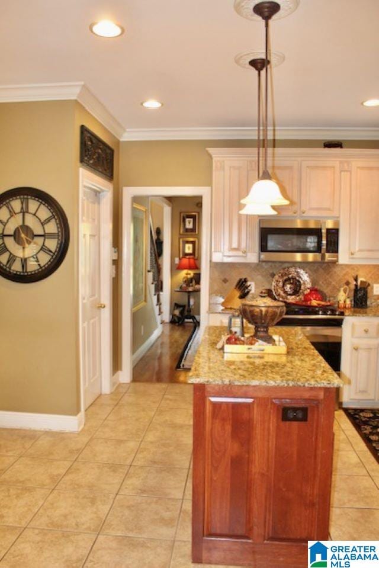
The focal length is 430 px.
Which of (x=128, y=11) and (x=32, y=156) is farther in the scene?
(x=32, y=156)

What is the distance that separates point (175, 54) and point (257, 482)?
2541mm

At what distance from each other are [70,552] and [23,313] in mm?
1891

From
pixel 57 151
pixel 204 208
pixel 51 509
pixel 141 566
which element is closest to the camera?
pixel 141 566

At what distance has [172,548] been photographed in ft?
7.20

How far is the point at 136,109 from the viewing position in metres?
3.85

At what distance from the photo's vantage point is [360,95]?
3443 mm

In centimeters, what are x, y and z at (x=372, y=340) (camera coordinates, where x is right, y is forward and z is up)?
(173, 408, -53)

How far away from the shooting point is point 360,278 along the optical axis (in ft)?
15.2

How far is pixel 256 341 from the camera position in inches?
94.0

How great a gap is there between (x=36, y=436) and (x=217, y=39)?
3.14 metres

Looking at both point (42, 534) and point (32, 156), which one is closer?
point (42, 534)

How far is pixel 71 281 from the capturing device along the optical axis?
3414 mm

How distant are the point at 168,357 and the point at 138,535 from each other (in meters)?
3.62

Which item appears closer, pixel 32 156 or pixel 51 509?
pixel 51 509

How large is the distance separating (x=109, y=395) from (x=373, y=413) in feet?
8.45

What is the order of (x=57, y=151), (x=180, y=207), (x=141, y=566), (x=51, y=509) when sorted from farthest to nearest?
(x=180, y=207)
(x=57, y=151)
(x=51, y=509)
(x=141, y=566)

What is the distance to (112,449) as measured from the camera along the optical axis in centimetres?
324

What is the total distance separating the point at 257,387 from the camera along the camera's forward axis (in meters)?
1.96

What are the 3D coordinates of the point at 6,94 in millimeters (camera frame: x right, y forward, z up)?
(-1428, 3361, 1481)

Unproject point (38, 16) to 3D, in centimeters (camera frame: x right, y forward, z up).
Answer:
(-81, 231, 144)

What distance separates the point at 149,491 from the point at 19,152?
2687 mm

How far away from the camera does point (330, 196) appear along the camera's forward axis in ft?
14.0
